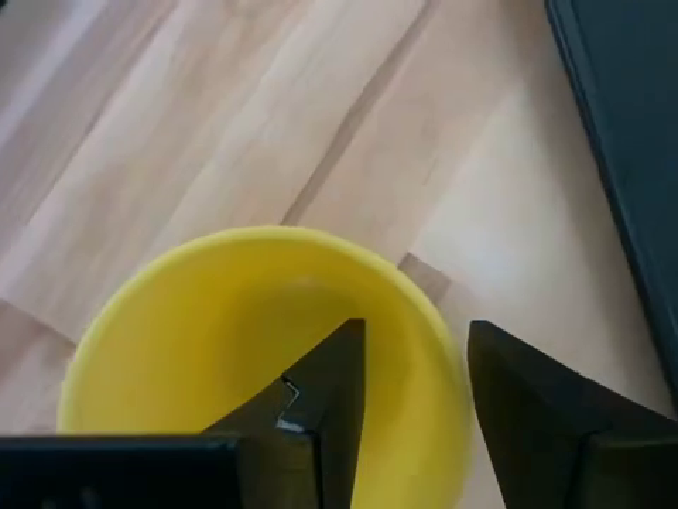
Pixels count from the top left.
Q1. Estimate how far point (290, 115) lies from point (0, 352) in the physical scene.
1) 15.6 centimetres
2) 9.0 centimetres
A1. 1

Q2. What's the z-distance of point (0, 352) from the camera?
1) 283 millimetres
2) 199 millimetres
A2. 2

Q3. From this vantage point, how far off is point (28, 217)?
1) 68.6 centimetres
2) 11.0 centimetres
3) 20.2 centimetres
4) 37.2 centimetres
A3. 3

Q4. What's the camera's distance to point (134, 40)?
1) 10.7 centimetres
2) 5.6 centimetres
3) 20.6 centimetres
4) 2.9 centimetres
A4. 3

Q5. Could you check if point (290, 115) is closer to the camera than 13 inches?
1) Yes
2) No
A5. 1

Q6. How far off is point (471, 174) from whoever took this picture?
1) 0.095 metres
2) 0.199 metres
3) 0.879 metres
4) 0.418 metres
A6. 2

